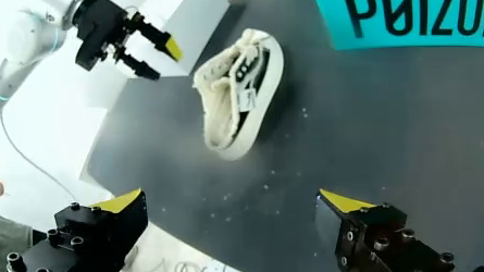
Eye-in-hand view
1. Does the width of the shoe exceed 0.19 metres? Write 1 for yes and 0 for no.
0
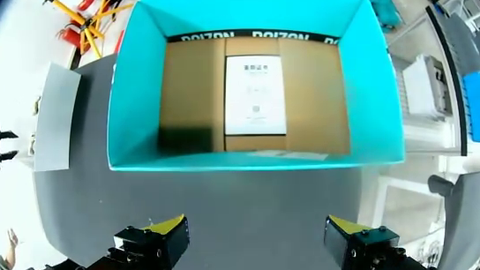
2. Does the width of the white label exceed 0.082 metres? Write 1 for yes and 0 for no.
1
